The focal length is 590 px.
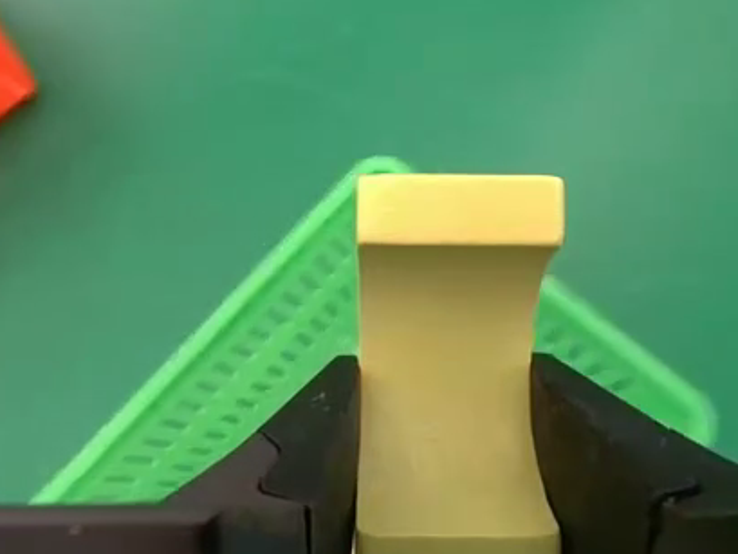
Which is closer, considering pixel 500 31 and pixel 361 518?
pixel 361 518

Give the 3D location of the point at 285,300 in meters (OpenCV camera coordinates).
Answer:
(-0.025, 0.007, 0.180)

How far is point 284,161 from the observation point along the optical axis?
23.5cm

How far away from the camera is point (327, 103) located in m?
0.241

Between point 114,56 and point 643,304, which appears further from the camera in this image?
point 114,56

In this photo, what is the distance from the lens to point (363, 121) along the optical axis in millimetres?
237

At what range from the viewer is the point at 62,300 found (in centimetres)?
22.6

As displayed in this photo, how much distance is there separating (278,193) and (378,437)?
6.26 inches

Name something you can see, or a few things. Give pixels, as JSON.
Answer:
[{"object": "mesh-walled green tray", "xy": [255, 345]}]

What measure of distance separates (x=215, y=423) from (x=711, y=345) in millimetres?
170

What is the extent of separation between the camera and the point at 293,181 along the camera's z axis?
23.2 centimetres

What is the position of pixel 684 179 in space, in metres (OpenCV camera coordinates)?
(0.119, -0.037, 0.217)

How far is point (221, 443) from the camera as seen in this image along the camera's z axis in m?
0.199

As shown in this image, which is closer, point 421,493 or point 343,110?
point 421,493

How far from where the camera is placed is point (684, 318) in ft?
0.661

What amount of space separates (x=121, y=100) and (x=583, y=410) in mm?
238

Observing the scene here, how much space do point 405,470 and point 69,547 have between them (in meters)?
0.056

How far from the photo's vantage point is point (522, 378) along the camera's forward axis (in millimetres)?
90
